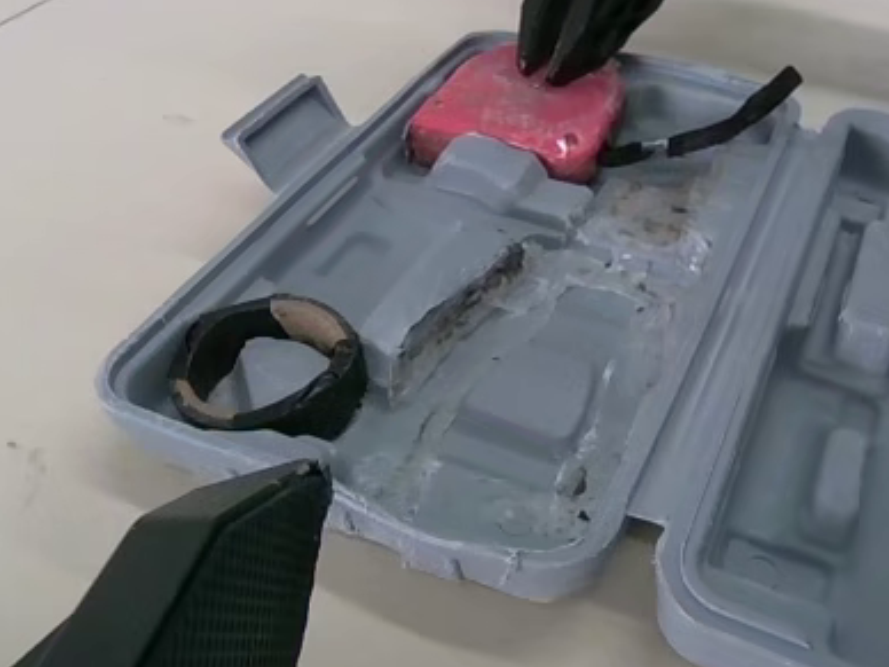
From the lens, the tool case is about 216 millimeters away.
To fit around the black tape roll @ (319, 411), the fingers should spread 44 millimeters.
